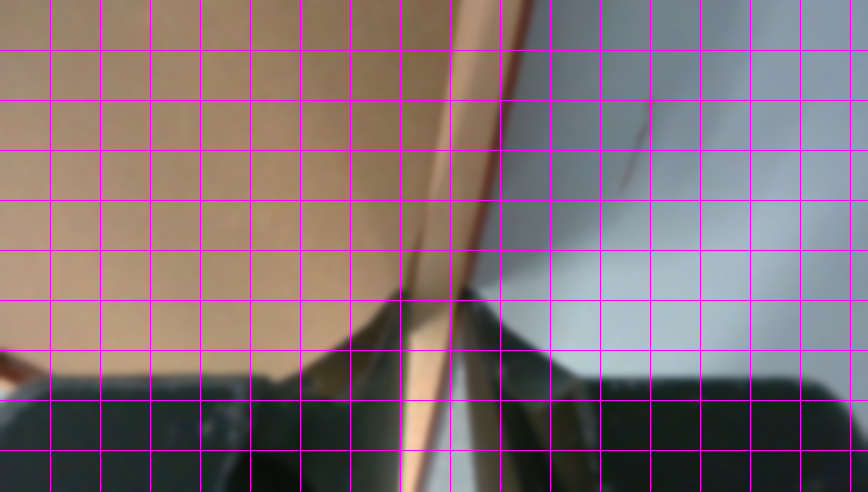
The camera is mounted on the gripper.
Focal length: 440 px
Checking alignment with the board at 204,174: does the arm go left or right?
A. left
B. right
A.
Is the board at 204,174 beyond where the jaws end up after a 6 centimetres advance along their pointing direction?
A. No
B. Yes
A.
